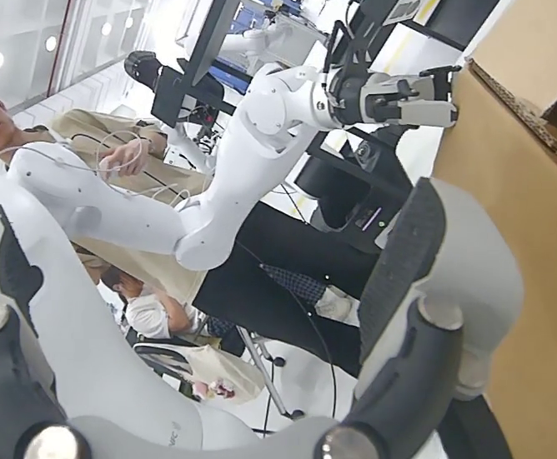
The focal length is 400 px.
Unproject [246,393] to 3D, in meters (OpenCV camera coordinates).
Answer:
(-0.141, 0.681, 1.835)

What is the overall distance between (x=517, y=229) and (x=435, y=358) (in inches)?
8.03

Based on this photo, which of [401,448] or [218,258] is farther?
[218,258]

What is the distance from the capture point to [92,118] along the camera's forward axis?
1101mm

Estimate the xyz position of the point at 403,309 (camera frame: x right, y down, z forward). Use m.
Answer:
(0.024, 0.015, 0.085)

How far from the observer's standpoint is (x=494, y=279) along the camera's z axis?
8.6cm

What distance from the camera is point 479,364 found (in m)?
0.09

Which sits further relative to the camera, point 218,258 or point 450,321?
point 218,258

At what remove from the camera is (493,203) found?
27.5 centimetres

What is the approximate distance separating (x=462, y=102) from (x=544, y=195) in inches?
5.66

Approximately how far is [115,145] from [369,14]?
2.955 ft

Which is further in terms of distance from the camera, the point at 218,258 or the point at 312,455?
the point at 218,258

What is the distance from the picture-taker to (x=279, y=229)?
1.10m

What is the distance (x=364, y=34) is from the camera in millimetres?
399

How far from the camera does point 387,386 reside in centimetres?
7.5

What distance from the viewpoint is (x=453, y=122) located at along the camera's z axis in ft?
1.13

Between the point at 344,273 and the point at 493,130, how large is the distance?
2.952 ft

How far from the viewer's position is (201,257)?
0.77 m

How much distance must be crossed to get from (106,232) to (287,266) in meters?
0.57

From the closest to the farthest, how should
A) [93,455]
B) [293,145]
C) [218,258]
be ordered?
[93,455] → [293,145] → [218,258]

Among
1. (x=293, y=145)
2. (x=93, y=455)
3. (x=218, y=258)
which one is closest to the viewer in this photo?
(x=93, y=455)

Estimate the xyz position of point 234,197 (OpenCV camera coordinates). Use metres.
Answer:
(-0.072, -0.051, 0.667)

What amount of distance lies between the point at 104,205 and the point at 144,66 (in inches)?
53.39
